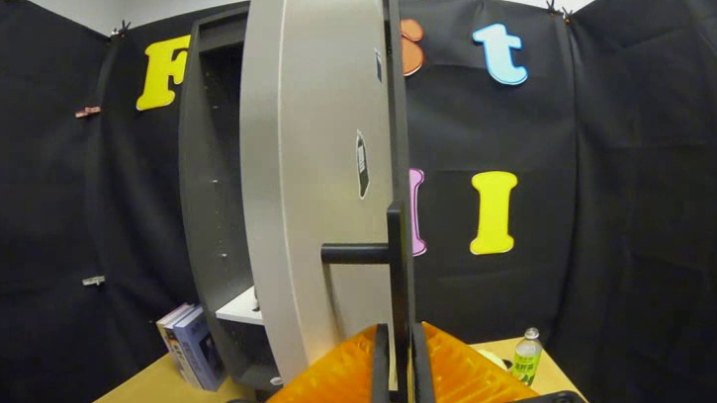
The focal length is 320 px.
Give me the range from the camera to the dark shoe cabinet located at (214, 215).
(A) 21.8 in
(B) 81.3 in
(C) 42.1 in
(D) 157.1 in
(A) 21.8 in
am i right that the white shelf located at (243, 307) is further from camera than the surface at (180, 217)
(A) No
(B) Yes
(A) No
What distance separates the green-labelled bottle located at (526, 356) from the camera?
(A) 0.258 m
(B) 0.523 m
(B) 0.523 m
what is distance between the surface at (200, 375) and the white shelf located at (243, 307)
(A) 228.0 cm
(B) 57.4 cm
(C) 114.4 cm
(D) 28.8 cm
(D) 28.8 cm
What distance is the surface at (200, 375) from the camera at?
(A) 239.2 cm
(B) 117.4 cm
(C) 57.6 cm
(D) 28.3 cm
(C) 57.6 cm
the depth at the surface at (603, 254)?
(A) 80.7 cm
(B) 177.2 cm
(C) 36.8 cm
(A) 80.7 cm
